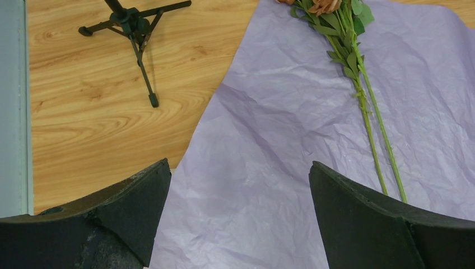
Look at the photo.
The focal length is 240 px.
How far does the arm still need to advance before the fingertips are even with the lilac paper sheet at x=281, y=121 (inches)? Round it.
6 inches
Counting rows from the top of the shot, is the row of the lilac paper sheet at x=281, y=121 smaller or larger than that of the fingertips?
smaller
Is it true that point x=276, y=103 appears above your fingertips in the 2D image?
yes
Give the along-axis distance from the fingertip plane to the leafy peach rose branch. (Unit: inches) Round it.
11 inches
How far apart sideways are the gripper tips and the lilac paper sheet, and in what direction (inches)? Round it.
2 inches to the right
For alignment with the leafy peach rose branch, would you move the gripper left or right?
right
